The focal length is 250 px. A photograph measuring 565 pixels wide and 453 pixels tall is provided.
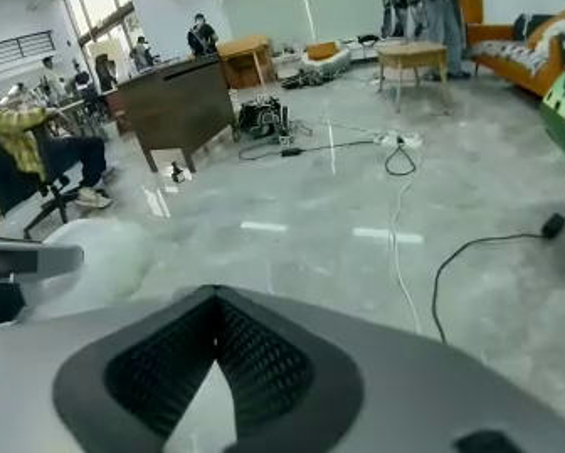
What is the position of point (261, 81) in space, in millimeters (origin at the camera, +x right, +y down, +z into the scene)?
(-295, -2695, 4270)

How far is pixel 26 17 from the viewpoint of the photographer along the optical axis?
3.25m

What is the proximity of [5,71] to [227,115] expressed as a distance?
829.1 centimetres

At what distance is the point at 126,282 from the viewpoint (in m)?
0.22

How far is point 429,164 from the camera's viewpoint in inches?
48.47

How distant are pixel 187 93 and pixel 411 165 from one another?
4.702ft

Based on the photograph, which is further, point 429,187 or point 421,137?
point 421,137

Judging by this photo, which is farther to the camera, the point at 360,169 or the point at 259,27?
the point at 259,27

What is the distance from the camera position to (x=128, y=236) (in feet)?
0.79

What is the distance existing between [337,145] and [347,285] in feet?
3.39

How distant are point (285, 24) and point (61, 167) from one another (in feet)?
15.92

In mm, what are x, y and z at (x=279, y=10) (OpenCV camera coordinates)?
(186, -4091, 3859)

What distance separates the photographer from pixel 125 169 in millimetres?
2004

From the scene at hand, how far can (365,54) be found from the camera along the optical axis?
391.5cm

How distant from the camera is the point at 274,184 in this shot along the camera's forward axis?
1.36m

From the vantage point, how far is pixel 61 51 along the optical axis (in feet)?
14.53

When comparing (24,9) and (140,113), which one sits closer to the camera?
(140,113)

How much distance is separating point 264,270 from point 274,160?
87.7cm

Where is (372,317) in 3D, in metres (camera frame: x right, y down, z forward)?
(0.250, 0.251, 0.719)

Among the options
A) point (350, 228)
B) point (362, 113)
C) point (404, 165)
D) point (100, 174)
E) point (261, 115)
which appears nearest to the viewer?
point (350, 228)

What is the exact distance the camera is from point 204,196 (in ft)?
4.52

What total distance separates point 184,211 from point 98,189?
0.80 metres

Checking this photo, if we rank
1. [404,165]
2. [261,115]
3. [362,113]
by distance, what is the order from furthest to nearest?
[362,113] → [261,115] → [404,165]
